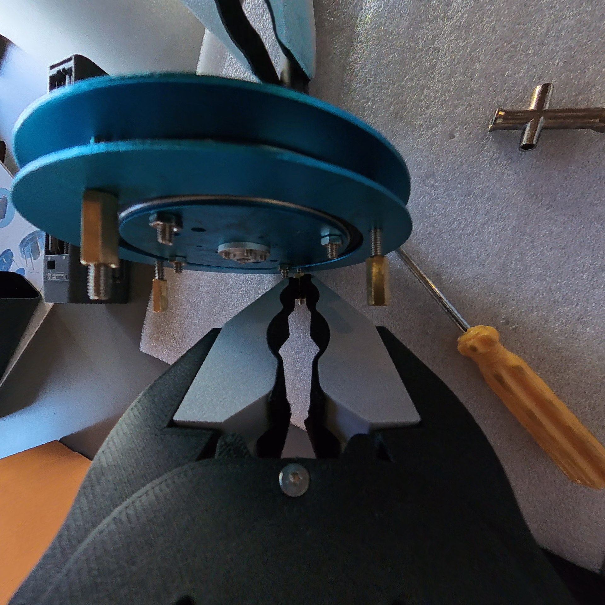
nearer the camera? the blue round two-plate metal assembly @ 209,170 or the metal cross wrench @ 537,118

The blue round two-plate metal assembly, it seems.

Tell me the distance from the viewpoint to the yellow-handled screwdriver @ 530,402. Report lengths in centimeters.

10.4 centimeters.

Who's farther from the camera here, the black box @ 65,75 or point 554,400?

The black box @ 65,75 is farther.

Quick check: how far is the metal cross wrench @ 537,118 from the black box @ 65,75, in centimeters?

It comes to 28.4 centimeters.

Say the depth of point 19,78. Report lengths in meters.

About 0.261 meters from the camera.

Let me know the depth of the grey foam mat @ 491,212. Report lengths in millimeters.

About 122 millimeters from the camera.

